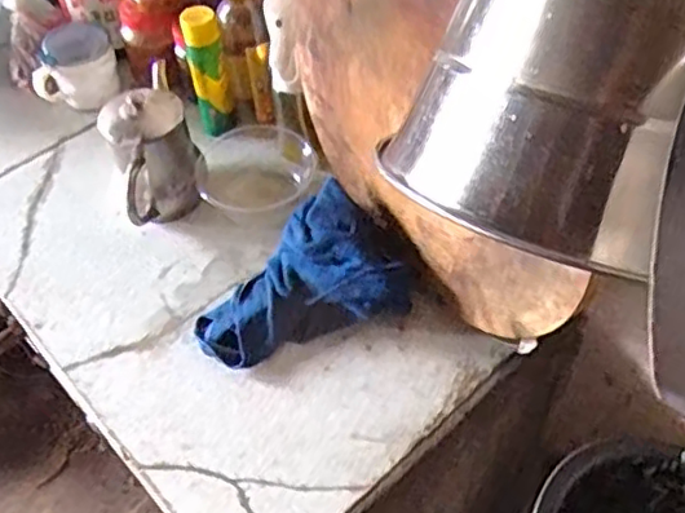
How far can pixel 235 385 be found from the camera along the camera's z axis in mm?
740

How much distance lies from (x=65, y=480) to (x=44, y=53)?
94.1 centimetres

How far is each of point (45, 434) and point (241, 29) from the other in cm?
109.3

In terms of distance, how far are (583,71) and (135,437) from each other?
0.601 metres

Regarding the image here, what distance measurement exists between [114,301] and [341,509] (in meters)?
0.335

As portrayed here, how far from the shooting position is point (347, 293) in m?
0.746

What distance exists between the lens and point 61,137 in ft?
3.202

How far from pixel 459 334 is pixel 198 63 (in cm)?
44.3

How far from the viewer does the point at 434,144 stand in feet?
0.858

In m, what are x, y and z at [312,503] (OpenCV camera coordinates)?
(-0.026, 0.214, 0.664)

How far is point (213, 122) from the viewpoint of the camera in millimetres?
968

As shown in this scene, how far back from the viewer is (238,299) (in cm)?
77.8

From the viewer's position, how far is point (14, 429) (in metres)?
1.606

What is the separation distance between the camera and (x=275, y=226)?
32.95 inches

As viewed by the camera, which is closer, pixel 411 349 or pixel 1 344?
pixel 411 349

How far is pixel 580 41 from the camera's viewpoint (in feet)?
0.777

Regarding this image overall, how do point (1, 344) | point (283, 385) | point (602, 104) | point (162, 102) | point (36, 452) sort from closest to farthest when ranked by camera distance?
1. point (602, 104)
2. point (283, 385)
3. point (162, 102)
4. point (1, 344)
5. point (36, 452)

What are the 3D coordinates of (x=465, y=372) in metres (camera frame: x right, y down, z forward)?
(0.119, 0.112, 0.737)

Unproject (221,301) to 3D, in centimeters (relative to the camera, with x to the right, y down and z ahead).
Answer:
(-12.7, 4.7, 79.6)

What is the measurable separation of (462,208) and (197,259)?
2.029 feet

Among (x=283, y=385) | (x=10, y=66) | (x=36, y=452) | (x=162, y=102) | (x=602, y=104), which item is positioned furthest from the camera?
(x=36, y=452)

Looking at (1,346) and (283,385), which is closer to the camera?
(283,385)
